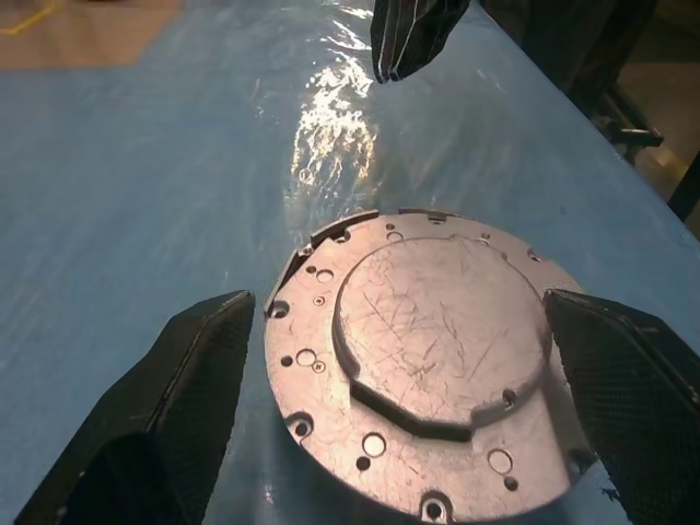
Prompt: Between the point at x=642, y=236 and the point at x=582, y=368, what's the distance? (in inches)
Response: 5.9 inches

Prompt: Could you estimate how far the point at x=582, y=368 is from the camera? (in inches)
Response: 3.4 inches

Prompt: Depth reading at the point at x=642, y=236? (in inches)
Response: 7.9 inches

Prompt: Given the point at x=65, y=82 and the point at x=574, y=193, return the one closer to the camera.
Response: the point at x=574, y=193

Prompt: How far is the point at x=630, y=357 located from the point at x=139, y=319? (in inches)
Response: 6.5 inches

